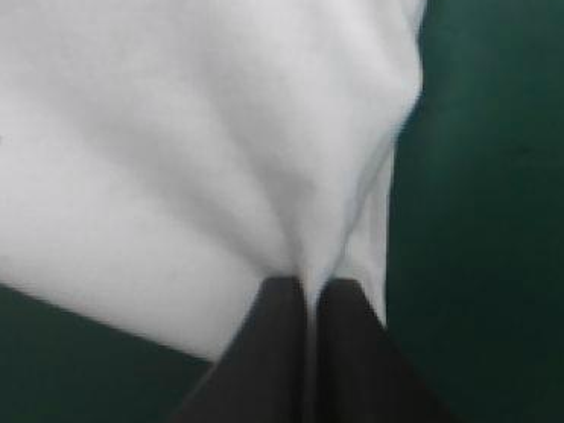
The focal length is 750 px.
(1) What depth would a depth sensor at the camera report for the surface at (499, 315)? In cm, please.
Solution: 13.4
(2) How far back from the lens is the surface at (354, 198)? In cm, please.
Solution: 12.8
(3) Which one is more distant from the lens: the surface at (254, 343) or the surface at (537, 410)?
Solution: surface at (537, 410)
(4) Pick the nearer of the surface at (458, 376) and the surface at (239, 372).
Solution: surface at (239, 372)
